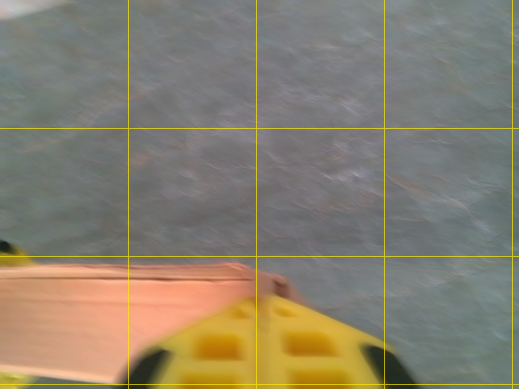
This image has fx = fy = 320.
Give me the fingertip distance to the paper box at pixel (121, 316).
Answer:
About 6.7 cm
